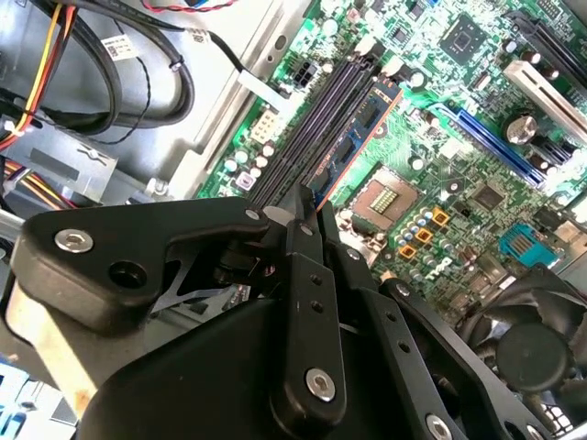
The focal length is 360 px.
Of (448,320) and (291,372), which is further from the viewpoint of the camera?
(448,320)

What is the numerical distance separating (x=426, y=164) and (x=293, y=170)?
0.317 ft

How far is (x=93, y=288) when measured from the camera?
0.201 ft

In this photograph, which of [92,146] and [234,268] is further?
[92,146]

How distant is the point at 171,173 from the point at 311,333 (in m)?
0.23

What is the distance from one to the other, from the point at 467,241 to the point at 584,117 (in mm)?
115

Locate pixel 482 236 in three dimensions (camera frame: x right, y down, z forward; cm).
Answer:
(15.6, 1.4, 29.5)

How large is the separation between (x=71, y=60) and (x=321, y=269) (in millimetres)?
231

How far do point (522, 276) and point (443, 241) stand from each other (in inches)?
2.42

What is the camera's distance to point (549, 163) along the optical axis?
0.843ft

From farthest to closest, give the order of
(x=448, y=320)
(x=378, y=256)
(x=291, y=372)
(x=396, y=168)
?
(x=448, y=320) → (x=378, y=256) → (x=396, y=168) → (x=291, y=372)

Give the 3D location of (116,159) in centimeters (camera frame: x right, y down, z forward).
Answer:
(-10.1, -3.5, 20.8)

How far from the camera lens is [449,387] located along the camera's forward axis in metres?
0.09

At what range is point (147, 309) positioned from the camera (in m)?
0.07

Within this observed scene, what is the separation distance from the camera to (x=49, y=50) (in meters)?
0.18

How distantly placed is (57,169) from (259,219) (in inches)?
6.39

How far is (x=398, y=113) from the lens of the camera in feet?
0.80

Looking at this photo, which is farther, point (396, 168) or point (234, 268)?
point (396, 168)

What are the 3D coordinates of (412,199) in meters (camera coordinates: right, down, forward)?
(0.091, -0.015, 0.274)

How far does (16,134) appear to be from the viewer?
193mm

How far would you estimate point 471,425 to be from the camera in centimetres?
8.1

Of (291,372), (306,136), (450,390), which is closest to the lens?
(291,372)

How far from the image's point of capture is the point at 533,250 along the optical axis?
26.9cm
